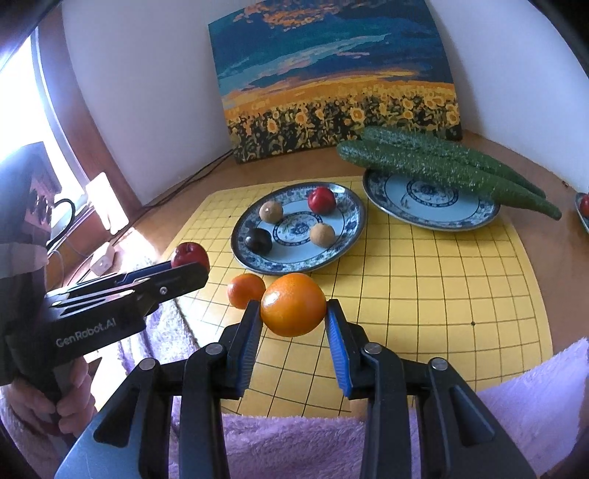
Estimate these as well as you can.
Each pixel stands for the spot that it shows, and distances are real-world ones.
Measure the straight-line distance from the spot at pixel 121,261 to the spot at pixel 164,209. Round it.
Roughly 15 cm.

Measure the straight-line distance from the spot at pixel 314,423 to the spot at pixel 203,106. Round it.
Roughly 61 cm.

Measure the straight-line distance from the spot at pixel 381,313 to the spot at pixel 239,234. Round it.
Roughly 17 cm.

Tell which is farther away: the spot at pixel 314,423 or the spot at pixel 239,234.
The spot at pixel 239,234 sits farther back.

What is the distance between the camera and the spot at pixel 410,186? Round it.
25 cm, roughly.

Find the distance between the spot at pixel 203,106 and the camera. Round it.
Maybe 44 cm.

